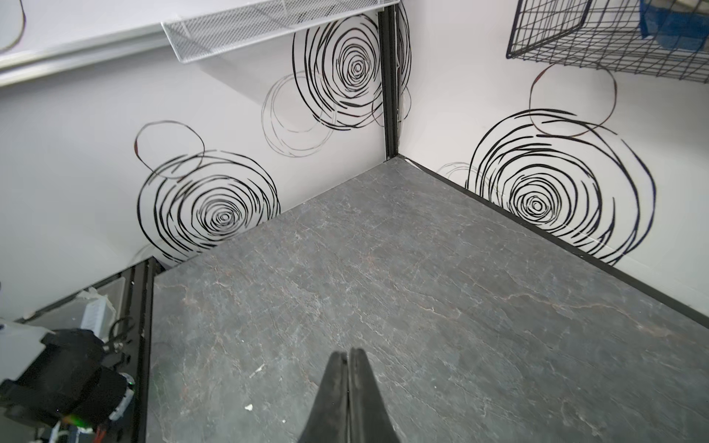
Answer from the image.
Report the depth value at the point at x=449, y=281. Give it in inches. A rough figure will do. Maybe 17 in.
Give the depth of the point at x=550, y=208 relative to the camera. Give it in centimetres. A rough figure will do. Close to 49 cm.
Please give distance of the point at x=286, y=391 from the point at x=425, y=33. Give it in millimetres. Somewhere around 732 mm.
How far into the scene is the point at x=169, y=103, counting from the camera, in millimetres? Approximately 494 mm.
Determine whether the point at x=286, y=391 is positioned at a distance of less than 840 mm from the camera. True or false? True
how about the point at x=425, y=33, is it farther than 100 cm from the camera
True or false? False
